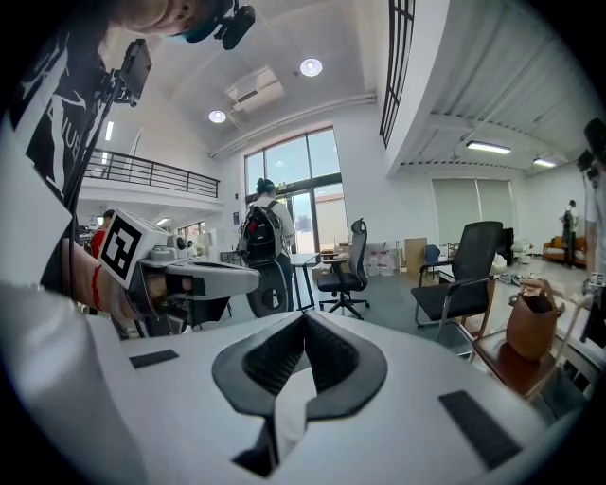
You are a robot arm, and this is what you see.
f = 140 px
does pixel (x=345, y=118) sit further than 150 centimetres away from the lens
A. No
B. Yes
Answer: B.
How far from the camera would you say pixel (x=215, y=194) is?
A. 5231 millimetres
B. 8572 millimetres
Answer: A.
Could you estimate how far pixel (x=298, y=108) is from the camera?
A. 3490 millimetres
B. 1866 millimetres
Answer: A.
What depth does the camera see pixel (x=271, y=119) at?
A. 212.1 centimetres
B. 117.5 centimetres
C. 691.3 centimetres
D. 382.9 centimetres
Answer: D.
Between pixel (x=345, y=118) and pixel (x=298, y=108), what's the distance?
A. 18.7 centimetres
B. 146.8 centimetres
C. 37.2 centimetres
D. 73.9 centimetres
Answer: B.
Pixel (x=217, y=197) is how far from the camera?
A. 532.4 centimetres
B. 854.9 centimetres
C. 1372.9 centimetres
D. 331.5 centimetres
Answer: A.
